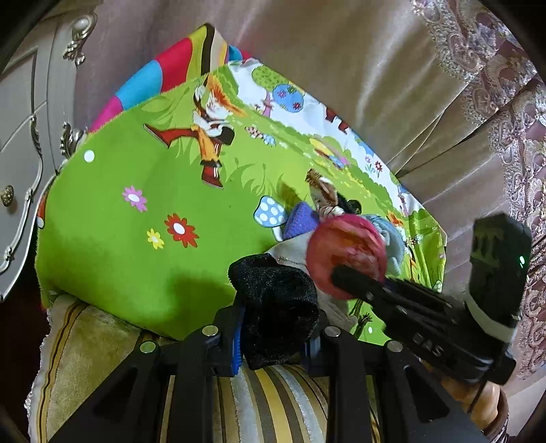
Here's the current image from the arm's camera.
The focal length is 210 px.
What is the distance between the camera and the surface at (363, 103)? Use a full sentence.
From where the picture was taken, the surface at (363, 103) is about 0.485 meters away.
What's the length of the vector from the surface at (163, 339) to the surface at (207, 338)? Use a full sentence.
The surface at (163, 339) and the surface at (207, 338) are 0.088 meters apart.
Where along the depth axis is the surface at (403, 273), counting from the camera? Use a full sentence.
The camera depth at the surface at (403, 273) is 0.423 meters.
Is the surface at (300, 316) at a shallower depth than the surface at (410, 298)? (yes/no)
yes
